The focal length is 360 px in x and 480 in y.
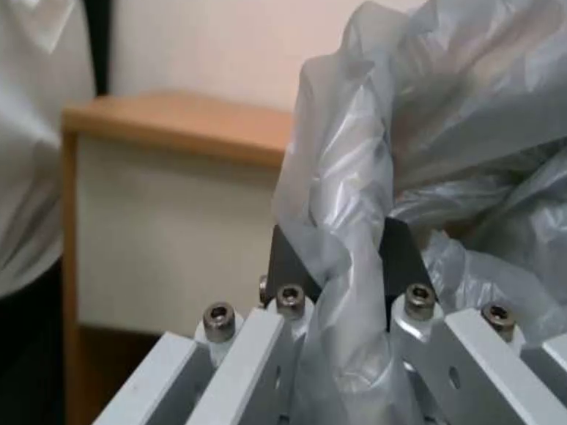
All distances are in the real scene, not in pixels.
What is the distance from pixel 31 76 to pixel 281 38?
37.3cm

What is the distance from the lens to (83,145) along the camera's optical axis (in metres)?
0.33

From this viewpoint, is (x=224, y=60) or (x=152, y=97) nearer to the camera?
(x=152, y=97)

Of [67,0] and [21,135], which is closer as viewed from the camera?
[21,135]

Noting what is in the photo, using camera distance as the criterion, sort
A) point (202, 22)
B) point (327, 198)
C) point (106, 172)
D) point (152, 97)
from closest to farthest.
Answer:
1. point (327, 198)
2. point (106, 172)
3. point (152, 97)
4. point (202, 22)

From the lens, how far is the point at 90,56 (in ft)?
1.90

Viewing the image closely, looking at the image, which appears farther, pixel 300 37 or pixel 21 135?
pixel 300 37

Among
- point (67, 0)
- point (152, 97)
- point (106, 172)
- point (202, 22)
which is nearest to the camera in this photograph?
point (106, 172)

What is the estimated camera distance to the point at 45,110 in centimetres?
41.4

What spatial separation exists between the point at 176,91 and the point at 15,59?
27.3 centimetres

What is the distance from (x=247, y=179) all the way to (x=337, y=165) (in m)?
0.22

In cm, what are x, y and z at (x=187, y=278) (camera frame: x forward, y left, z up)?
(35.6, 9.3, -4.9)

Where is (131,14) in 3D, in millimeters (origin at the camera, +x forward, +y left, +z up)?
(613, 256, 252)

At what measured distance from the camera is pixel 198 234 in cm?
34.6

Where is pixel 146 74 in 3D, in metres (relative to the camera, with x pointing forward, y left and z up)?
(0.634, 0.239, 0.181)

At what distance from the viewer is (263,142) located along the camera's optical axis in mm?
322

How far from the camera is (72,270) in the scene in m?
0.35

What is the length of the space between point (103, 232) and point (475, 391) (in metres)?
0.34

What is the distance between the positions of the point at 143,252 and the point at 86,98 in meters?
0.29

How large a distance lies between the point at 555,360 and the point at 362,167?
65 mm

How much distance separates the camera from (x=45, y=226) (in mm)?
426

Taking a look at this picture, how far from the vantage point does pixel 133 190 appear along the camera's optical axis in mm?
335

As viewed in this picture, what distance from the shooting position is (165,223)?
343 millimetres
